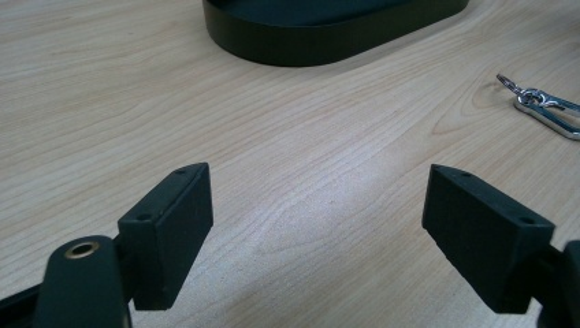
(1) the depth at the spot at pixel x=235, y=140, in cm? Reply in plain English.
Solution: Measured from the camera, the spot at pixel x=235, y=140 is 17.4 centimetres away.
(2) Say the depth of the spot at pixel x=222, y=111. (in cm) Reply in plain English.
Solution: Along the camera's viewing axis, the spot at pixel x=222, y=111 is 18.9 centimetres out.
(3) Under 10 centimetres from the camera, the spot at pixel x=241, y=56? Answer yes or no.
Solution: no
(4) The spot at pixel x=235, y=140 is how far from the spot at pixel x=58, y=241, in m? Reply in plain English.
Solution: The estimated distance from the spot at pixel x=235, y=140 to the spot at pixel x=58, y=241 is 0.097 metres.
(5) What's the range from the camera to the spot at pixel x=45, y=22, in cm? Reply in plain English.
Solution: Measured from the camera, the spot at pixel x=45, y=22 is 25.4 centimetres away.
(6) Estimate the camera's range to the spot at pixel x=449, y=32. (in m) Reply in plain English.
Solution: The camera is separated from the spot at pixel x=449, y=32 by 0.266 metres.
